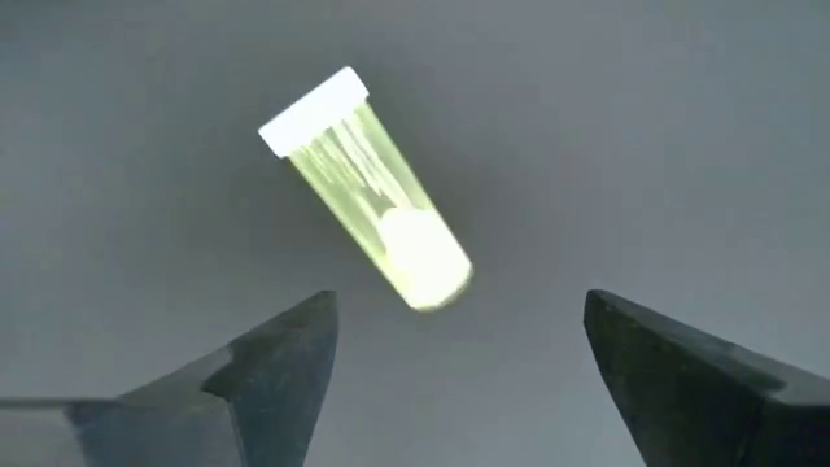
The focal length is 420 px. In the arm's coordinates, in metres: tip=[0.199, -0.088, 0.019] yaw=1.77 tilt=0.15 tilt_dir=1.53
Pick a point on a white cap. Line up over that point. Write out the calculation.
White cap: at (335, 97)
Where the gripper would land: (437, 263)
Gap right in the image: about -0.027 m
Gap up in the image: about 0.052 m
Image right, in the arm's axes = (cos(yaw), sin(yaw)) = (cos(1.77), sin(1.77)) = (-0.198, 0.980)
Image up, in the arm's axes = (-sin(yaw), cos(yaw)) = (-0.980, -0.198)
Move = gap right * image right + gap up * image up = -0.027 * (-0.198, 0.980) + 0.052 * (-0.980, -0.198) = (-0.046, -0.037) m
Goal = tip + move = (0.199, -0.088) + (-0.046, -0.037) = (0.153, -0.125) m
Length of the move = sqrt((-0.046)^2 + (-0.037)^2) = 0.059 m
Lined up already (within 0.02 m)? 0.059 >= 0.02, so no
